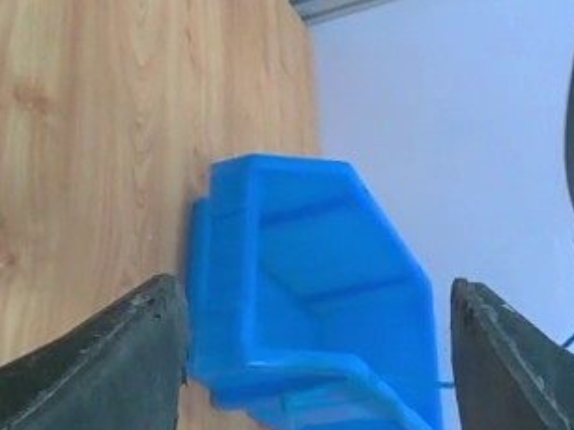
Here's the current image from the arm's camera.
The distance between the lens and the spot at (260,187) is 54.4 cm.
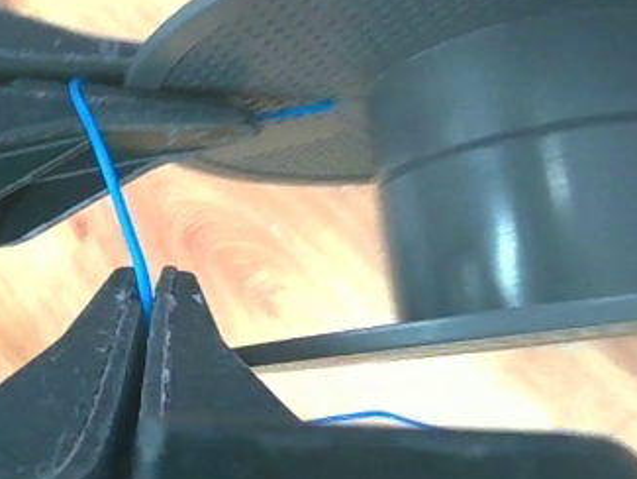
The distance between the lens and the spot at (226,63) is 16.9 cm.
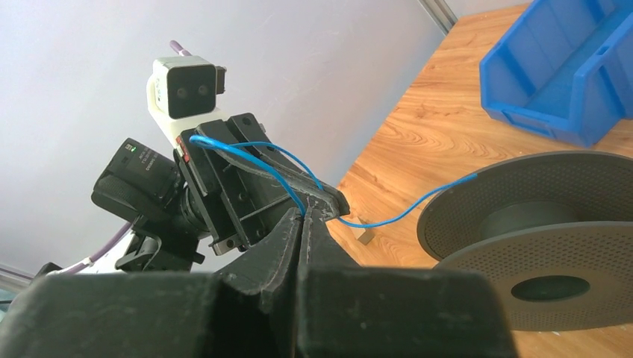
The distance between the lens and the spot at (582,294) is 26.0 cm.
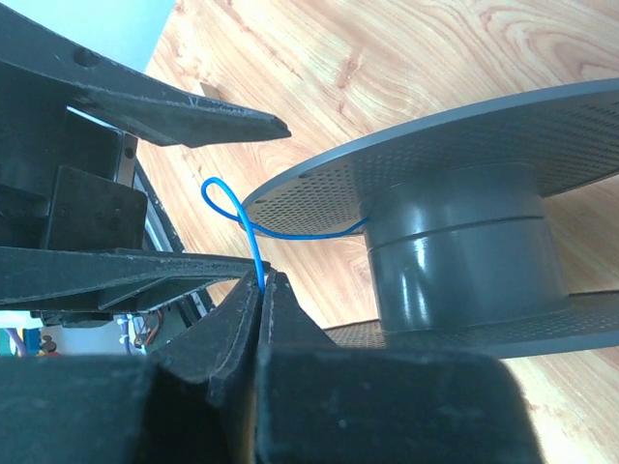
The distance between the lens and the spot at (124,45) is 58.7 cm.
